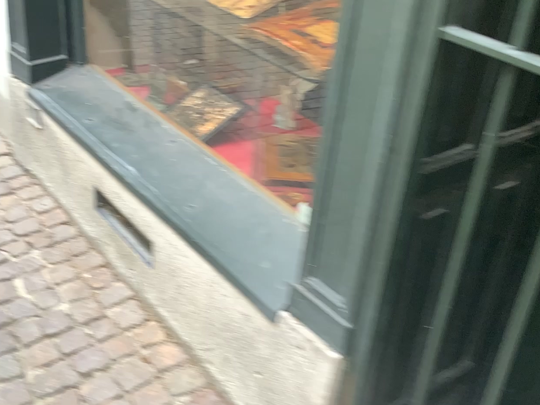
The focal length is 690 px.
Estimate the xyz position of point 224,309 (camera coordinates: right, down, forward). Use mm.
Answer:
(-112, 260, 1680)

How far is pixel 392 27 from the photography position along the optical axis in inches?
44.4

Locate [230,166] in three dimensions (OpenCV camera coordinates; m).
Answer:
(-0.12, -0.11, 2.08)

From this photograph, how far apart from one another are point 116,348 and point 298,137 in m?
0.86

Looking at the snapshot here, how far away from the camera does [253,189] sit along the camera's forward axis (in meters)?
1.96

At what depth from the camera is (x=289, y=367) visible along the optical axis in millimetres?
1541

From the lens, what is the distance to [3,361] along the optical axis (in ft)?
6.13

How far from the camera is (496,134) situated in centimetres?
134

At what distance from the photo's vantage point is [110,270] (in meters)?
2.25

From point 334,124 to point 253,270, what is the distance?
486mm

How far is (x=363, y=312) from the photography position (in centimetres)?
145

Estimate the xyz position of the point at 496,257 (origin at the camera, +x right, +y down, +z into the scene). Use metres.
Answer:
(0.58, 0.14, 1.80)

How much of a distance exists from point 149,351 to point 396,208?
962mm

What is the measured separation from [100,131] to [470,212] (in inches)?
50.0

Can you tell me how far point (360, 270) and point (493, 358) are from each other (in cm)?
82

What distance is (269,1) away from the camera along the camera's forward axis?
2112mm

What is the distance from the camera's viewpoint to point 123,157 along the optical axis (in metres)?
2.07
